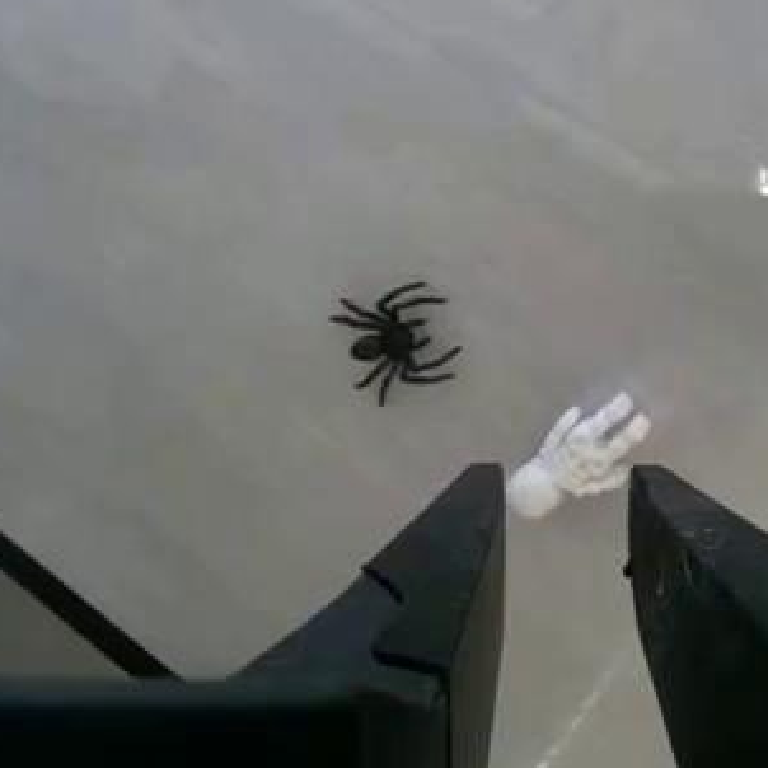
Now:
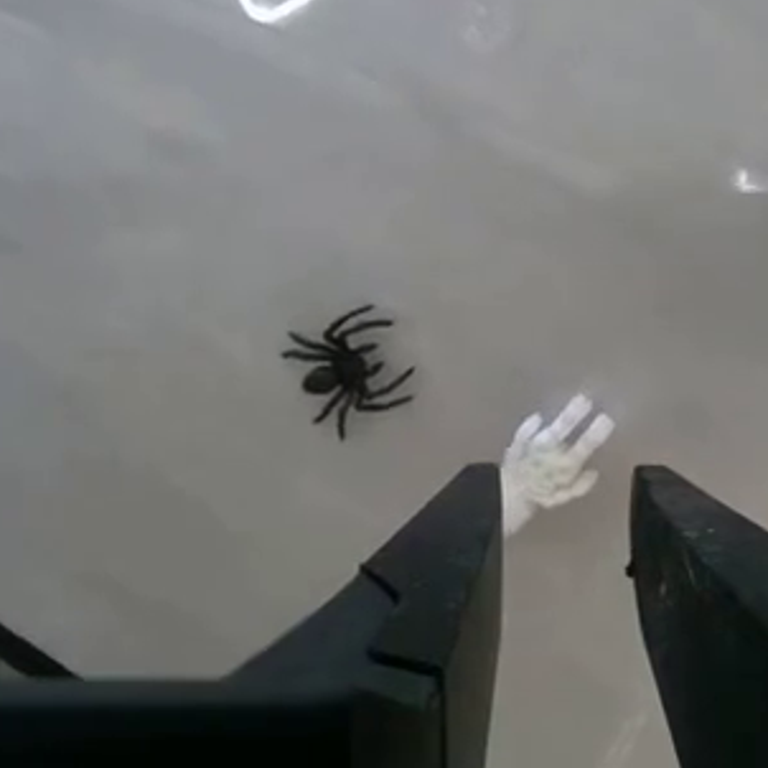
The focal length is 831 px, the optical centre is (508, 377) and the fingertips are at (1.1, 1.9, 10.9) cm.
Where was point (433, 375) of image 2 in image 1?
[478, 354]
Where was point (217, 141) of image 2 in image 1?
[256, 82]
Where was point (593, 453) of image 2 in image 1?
[630, 450]
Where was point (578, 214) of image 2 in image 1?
[617, 204]
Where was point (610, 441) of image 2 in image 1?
[647, 440]
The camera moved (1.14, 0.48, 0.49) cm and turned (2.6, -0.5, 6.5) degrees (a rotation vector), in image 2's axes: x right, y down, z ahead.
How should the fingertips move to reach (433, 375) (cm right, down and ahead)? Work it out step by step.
In image 1: (478, 354)
Lens distortion: small
Corrected for the turn = (478, 354) rotated by (-2.6, 0.5, -6.5) degrees = (485, 395)
Disparity in x = 485 - 433 = 52 px
Pixels from centre = 485 - 508 = -23 px
Depth = (focal length * move right - pixels from centre * move ahead) / disparity = (831 * 1.14 - (-23) * 0.49) / 52 = (947.34 - (-11.27)) / 52 = 958.61 / 52 = 18.4 cm
Right of the camera = (x - centre x) * depth / focal length = (433 - 508) * 18.4 / 831 = -1.7 cm
Down from the camera = (y - centre y) * depth / focal length = (375 - 377) * 18.4 / 831 = 0.0 cm
From the fingertips = (right, down, depth) - fingertips = (-1.7, 0.0, 18.4) - (1.1, 1.9, 10.9) = (-2.8, -1.9, 7.5) cm
Between the fingers? no
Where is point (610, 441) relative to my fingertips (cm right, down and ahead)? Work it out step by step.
In image 1: (647, 440)
Lens distortion: small
Corrected for the turn = (647, 440) rotated by (-2.6, 0.5, -6.5) degrees = (663, 461)
Disparity in x = 663 - 610 = 53 px
Pixels from centre = 663 - 508 = 155 px
Depth = (focal length * move right - pixels from centre * move ahead) / disparity = (831 * 1.14 - 155 * 0.49) / 53 = (947.34 - 75.95) / 53 = 871.39 / 53 = 16.4 cm
Right of the camera = (x - centre x) * depth / focal length = (610 - 508) * 16.4 / 831 = 2.0 cm
Down from the camera = (y - centre y) * depth / focal length = (441 - 377) * 16.4 / 831 = 1.3 cm
From the fingertips = (right, down, depth) - fingertips = (2.0, 1.3, 16.4) - (1.1, 1.9, 10.9) = (0.9, -0.6, 5.5) cm
Between the fingers? no
